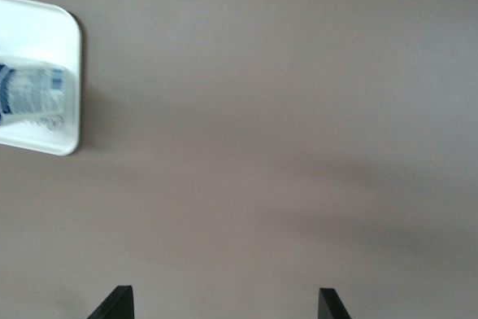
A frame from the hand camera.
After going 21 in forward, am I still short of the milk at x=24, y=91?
No.

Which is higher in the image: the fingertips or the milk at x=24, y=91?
In the image, the milk at x=24, y=91 appears higher than the fingertips.

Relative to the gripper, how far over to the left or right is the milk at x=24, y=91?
Probably 0.288 m to the left.

